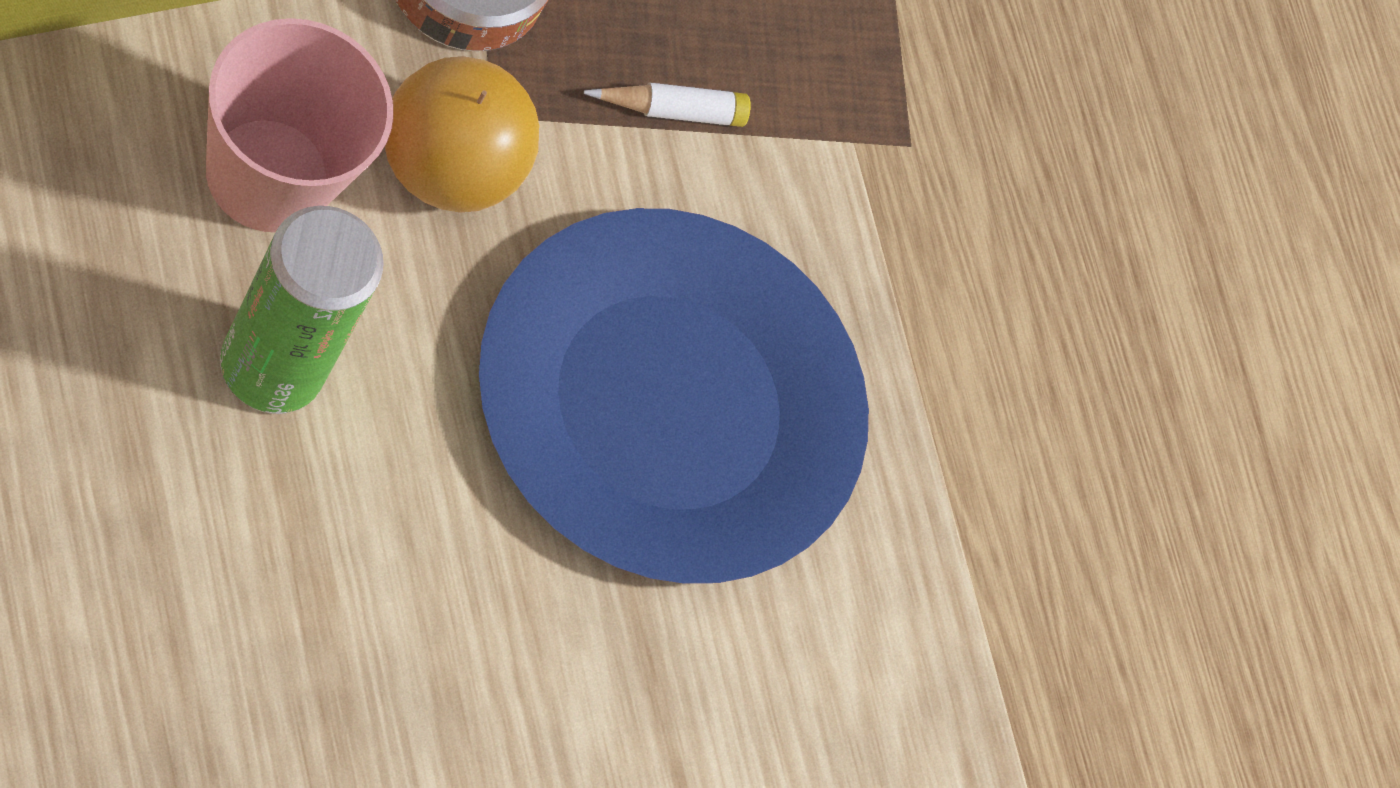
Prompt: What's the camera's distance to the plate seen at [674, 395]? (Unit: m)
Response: 1.93

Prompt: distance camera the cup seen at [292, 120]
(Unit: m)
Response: 1.92

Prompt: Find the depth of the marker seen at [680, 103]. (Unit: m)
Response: 1.98

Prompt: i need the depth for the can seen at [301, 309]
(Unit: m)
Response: 1.75

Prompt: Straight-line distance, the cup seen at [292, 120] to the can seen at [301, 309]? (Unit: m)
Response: 0.19

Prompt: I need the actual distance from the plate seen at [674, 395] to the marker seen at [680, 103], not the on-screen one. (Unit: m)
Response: 0.16

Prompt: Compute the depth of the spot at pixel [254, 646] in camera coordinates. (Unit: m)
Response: 1.81

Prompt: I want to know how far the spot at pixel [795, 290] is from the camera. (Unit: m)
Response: 1.96

